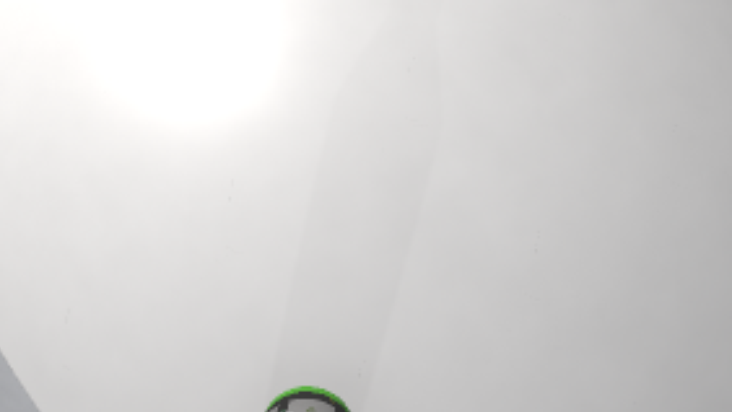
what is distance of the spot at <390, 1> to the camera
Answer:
39.3 centimeters
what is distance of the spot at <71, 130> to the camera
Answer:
37.1 centimeters
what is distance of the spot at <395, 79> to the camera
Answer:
38.8 centimeters
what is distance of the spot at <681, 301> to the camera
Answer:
38.8 centimeters
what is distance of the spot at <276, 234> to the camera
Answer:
37.3 centimeters
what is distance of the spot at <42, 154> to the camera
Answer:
36.8 centimeters
